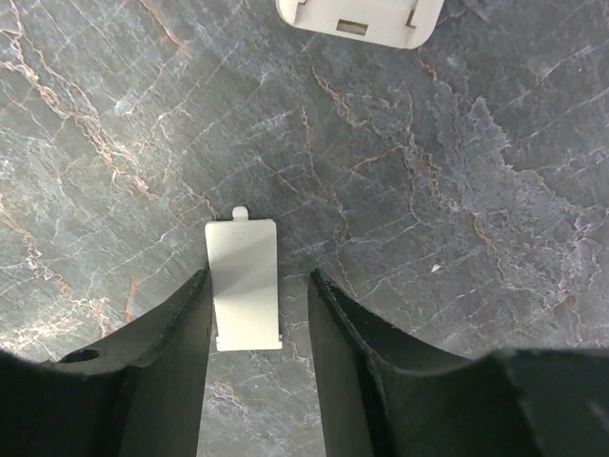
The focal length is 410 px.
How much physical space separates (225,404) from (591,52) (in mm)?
187

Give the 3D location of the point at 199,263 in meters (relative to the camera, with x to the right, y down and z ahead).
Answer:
(-0.038, 0.013, 0.146)

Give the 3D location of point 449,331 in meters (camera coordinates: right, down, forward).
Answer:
(0.059, 0.043, 0.176)

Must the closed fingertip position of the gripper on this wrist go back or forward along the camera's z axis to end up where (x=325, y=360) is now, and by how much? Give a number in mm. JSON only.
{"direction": "back", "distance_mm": 47}

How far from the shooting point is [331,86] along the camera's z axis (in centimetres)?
11.8

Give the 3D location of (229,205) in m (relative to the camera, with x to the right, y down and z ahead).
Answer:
(-0.025, -0.008, 0.135)

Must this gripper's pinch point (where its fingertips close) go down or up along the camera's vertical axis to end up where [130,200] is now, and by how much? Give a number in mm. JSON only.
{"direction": "up", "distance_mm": 26}

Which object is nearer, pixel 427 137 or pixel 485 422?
pixel 485 422

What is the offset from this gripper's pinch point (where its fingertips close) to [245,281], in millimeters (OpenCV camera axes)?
(-5, 2, 1)

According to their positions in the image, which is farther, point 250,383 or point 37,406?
point 250,383

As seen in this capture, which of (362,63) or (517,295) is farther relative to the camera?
(517,295)

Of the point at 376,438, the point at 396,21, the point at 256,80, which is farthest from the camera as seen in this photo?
the point at 256,80

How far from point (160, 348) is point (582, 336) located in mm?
181

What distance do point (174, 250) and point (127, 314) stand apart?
38 mm

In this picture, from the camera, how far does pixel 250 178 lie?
0.428ft

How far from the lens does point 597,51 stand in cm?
12.1

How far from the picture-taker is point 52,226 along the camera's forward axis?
0.132 m

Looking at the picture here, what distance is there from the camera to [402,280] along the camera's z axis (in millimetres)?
159

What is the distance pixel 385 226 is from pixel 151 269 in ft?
0.279

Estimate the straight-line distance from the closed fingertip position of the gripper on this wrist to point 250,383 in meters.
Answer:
0.063

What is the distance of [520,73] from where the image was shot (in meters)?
0.122

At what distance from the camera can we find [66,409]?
42mm

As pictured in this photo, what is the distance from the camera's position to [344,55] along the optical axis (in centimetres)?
11.4

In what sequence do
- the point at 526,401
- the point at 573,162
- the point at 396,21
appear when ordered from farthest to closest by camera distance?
the point at 573,162, the point at 396,21, the point at 526,401

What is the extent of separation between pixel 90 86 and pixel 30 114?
0.021 meters

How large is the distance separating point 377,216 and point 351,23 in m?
0.066

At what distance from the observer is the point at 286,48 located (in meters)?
0.111
